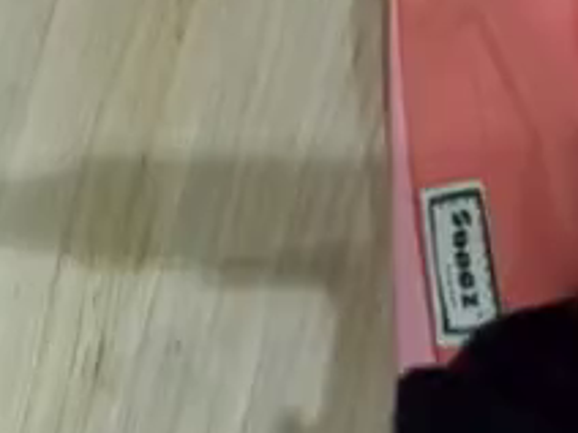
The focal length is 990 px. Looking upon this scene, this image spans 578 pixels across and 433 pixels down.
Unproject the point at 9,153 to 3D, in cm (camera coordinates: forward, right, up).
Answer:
(26.8, -7.2, 1.6)

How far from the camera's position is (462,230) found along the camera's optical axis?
22.5 cm

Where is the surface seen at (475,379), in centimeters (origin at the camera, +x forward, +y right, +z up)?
(15.9, 3.1, -2.7)

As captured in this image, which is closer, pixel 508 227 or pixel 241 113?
pixel 508 227

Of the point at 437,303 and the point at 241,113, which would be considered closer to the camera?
the point at 437,303

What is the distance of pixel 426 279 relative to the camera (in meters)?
0.23

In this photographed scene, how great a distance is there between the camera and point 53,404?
262 millimetres

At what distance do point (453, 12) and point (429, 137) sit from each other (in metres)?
0.03

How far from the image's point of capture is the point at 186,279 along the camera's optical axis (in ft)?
0.86

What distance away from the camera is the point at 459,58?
0.714 ft

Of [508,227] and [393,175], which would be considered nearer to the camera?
[508,227]

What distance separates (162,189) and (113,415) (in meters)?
0.06

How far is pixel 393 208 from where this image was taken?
249mm

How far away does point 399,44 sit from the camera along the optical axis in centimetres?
24.0

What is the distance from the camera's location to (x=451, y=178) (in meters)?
0.23

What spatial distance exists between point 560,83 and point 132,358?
0.14 metres

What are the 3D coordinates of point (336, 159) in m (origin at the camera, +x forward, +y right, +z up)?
(0.264, 0.013, 0.015)

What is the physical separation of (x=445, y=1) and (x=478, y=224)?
50 mm

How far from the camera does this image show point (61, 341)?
26.3 cm

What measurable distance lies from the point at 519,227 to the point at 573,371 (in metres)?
0.05

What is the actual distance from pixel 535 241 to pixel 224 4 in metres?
0.12
